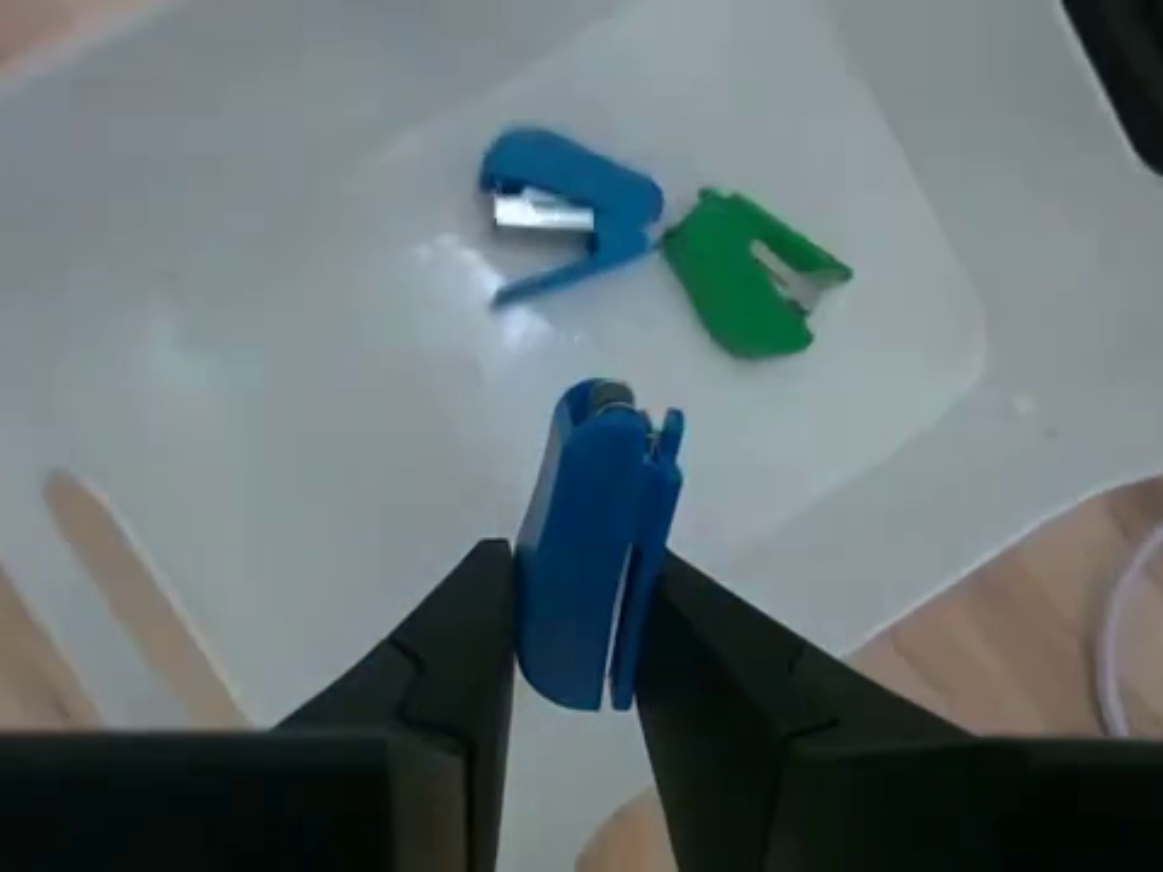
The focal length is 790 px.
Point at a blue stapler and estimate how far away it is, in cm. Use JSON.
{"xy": [606, 492], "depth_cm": 9.0}
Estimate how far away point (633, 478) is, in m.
0.089
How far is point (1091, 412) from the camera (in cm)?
15.3
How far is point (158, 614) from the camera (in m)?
0.180
